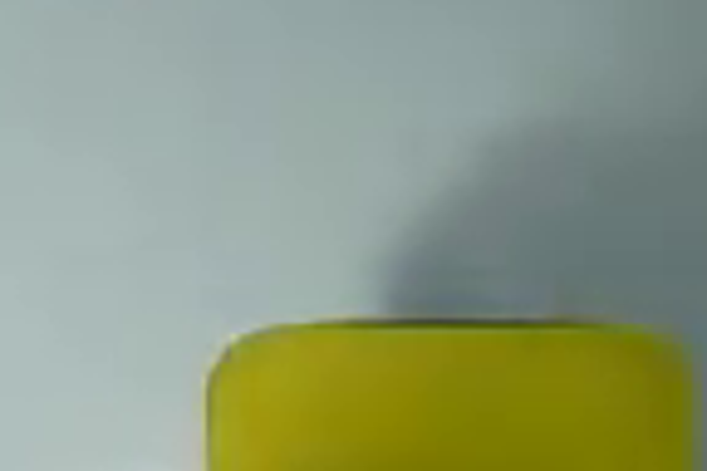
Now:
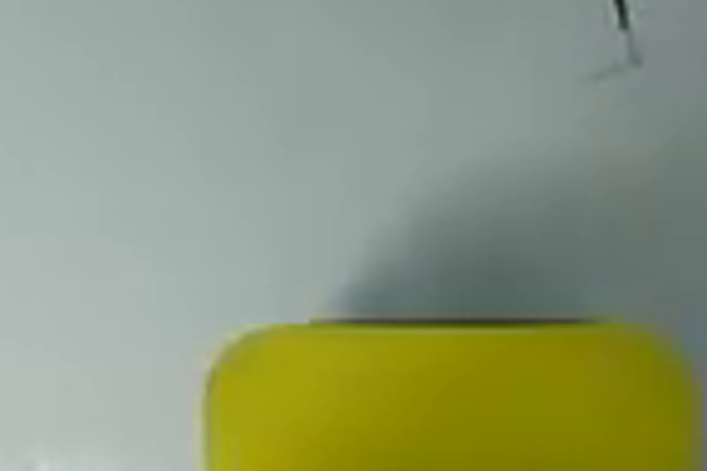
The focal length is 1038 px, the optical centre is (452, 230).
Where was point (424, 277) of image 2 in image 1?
hidden
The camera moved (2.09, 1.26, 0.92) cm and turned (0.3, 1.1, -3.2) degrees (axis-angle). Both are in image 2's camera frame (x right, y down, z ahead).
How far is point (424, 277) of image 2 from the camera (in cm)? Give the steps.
Same point in image 1: hidden, so can't triangulate
Estimated depth ≈ 14.0 cm
